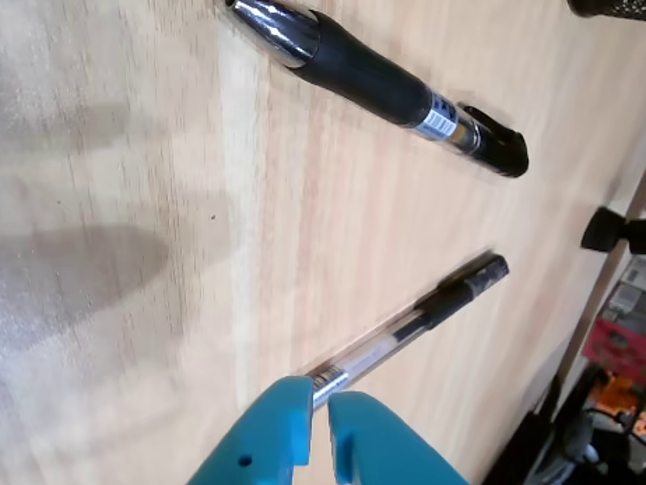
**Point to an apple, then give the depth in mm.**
not in frame

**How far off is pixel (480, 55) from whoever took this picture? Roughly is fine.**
186 mm

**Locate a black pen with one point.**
(375, 70)

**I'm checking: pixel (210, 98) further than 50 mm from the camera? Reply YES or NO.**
YES

